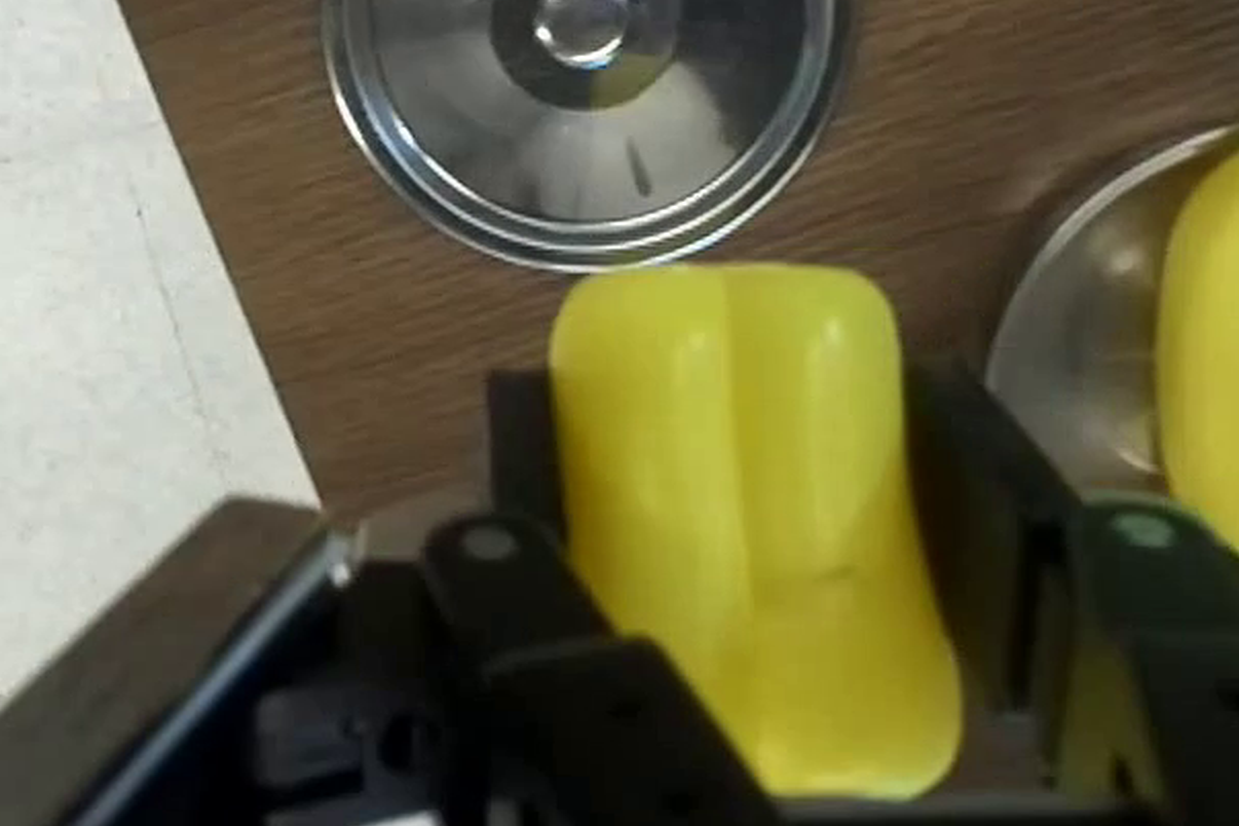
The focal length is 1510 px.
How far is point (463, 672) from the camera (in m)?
0.111
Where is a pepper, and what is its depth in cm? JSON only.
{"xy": [730, 483], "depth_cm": 15.8}
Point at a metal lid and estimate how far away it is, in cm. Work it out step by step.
Position in the image: (592, 155)
Endpoints: (325, 4), (847, 4)
Size in the image = 847 - 325 = 522 px
Real size ~ 9.5 cm
Distance = focal length * real size / size in the image = 1510 * 9.5 / 522 = 27.5 cm
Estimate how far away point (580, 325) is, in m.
0.165
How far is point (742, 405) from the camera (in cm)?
15.9
